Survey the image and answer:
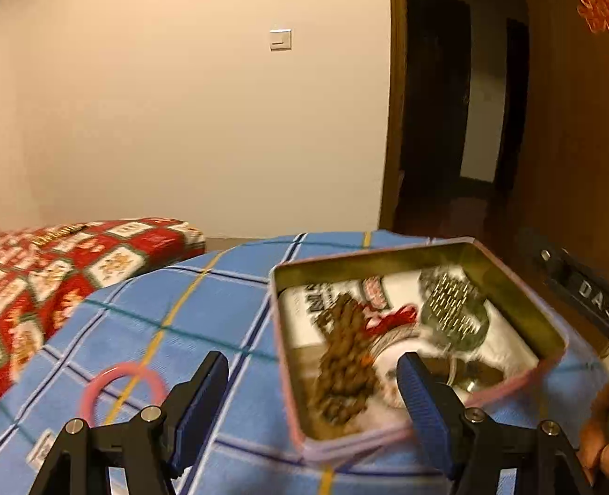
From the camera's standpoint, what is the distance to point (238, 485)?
12.0 cm

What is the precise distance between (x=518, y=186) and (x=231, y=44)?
1.591 metres

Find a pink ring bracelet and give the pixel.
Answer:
(120, 388)

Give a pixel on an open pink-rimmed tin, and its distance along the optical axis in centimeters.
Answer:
(556,332), 14.4 centimeters

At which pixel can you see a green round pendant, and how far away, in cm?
(453, 313), 20.5 cm

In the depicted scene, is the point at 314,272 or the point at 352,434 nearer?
the point at 352,434

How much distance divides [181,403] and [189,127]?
4.404 ft

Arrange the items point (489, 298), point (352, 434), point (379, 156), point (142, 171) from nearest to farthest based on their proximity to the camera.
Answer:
point (352, 434)
point (489, 298)
point (379, 156)
point (142, 171)

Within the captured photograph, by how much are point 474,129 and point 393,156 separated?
197.1 cm

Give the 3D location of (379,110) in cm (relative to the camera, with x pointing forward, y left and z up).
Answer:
(107.6, -30.2, 57.6)

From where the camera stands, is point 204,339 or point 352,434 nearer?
point 352,434

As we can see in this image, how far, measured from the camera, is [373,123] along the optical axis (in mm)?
1110

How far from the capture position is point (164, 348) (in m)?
0.206

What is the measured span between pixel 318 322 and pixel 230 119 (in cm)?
116.2

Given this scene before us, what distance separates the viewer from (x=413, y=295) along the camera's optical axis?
0.249 meters

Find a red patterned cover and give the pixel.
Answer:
[28, 295]

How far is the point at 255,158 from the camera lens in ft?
4.049

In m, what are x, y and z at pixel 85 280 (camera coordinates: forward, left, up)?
(0.307, 0.298, -0.034)

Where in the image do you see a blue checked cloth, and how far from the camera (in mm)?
[224, 295], 260 mm

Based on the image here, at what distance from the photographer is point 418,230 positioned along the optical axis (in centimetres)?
180.5

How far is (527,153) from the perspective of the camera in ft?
3.738

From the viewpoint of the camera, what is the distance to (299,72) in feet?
3.373
